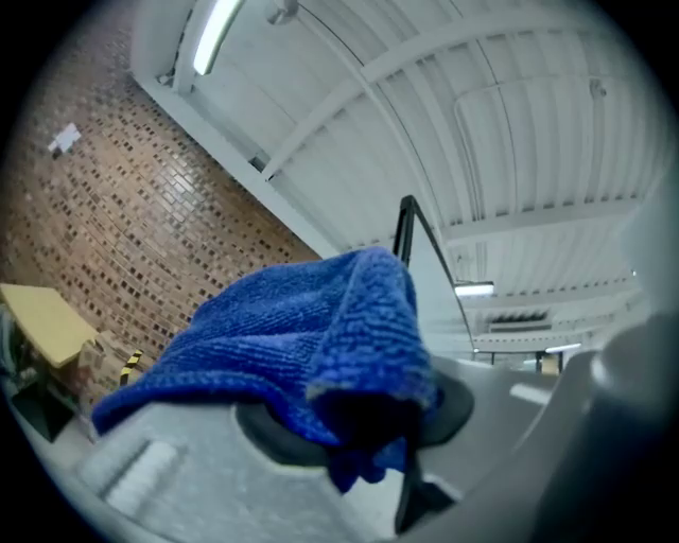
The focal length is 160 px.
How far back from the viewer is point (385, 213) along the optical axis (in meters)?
1.577

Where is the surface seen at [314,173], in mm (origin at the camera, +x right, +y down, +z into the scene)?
(-315, -956, 1408)

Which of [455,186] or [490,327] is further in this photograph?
[490,327]

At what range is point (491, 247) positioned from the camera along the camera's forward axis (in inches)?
55.21

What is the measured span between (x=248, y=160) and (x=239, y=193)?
449 millimetres

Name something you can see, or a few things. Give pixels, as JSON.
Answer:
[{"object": "cloth", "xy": [298, 330]}]

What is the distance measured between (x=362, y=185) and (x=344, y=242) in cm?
92.5

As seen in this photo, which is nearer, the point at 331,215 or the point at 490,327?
the point at 331,215

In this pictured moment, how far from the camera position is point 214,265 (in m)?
1.040

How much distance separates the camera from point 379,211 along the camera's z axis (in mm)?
1581

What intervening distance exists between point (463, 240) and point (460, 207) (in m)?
0.299

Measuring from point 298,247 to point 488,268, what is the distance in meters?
2.310

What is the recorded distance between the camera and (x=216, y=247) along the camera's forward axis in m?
1.058

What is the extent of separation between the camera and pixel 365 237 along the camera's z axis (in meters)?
1.971

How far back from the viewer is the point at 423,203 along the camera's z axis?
132.5 centimetres

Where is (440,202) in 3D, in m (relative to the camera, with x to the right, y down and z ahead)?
(0.835, -0.621, 1.253)

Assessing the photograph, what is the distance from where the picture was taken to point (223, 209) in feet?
3.598

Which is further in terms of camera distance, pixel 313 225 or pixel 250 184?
pixel 313 225
